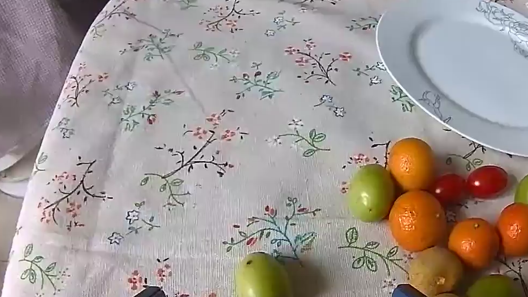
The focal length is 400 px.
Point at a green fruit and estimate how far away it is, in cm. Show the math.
Position in the image: (262, 288)
Opposite edges: (235, 291), (289, 282)
Apparent size = sqrt((289 - 235)**2 + (291 - 282)**2) = 55 px
Actual size ~ 2.7 cm
Distance = focal length * actual size / apparent size = 400 * 2.7 / 55 = 19.6 cm
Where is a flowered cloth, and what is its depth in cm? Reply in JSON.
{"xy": [220, 112], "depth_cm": 28.7}
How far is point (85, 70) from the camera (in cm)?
31.8
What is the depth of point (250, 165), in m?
0.260
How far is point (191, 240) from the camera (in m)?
0.230
